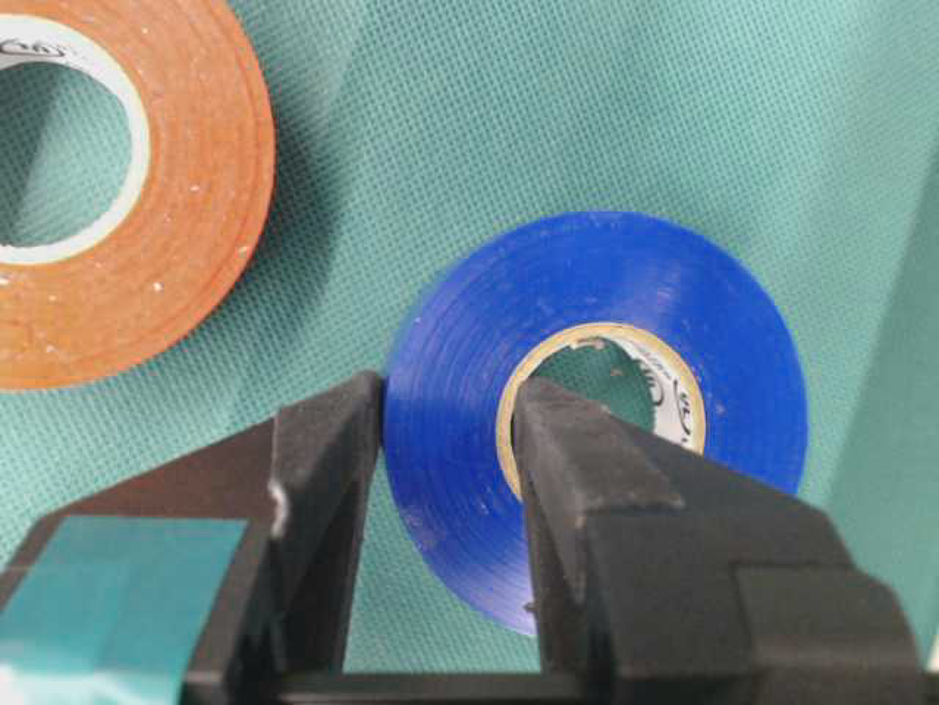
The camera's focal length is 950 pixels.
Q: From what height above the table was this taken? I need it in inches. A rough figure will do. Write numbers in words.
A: seven inches
